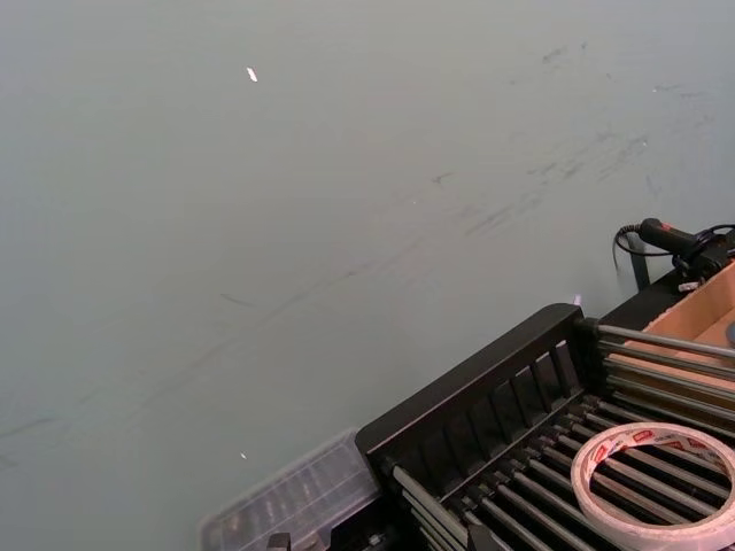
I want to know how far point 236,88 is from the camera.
Roughly 0.381 m from the viewpoint.
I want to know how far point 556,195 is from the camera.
Roughly 0.557 m from the viewpoint.
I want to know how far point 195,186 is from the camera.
Roughly 0.397 m from the viewpoint.
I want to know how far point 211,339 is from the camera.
Roughly 0.438 m from the viewpoint.
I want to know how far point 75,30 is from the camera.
Roughly 0.335 m from the viewpoint.
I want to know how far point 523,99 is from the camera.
Roughly 0.501 m from the viewpoint.
